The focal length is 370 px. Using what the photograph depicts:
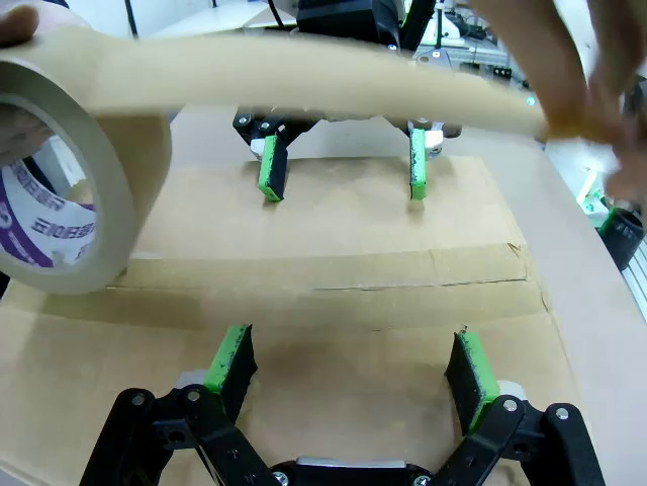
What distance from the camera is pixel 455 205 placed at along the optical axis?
0.721 feet

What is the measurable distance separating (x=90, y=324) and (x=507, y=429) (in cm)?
20.6

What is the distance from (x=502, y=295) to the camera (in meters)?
0.17

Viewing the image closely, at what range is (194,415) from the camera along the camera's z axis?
0.09m

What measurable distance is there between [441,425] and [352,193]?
0.15 metres

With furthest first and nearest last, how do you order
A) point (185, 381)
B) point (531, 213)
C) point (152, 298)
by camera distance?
point (531, 213)
point (152, 298)
point (185, 381)

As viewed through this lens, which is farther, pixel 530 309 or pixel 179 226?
pixel 179 226

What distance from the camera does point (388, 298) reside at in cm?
18.0

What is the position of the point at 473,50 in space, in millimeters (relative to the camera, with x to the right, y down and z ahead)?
(622, -824, 1285)

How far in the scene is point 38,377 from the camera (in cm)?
14.4

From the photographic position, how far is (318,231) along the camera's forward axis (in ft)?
0.69

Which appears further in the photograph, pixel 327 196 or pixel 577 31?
pixel 577 31

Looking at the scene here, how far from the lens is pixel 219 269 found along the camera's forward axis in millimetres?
200

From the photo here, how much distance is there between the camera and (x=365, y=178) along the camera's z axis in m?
0.24

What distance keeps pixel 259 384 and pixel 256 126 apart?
6.64 inches

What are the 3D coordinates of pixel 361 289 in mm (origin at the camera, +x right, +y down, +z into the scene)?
(19, 21, 185)

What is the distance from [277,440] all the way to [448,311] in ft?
0.33
